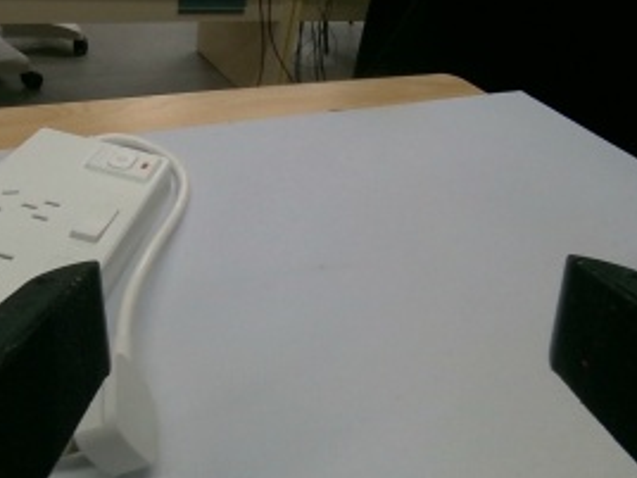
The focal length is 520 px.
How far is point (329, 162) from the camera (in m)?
0.406
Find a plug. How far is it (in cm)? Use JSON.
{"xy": [117, 431], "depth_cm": 17.6}
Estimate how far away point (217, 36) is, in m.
1.918
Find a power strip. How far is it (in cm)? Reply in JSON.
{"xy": [60, 210], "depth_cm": 26.7}
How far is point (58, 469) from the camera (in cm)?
19.6
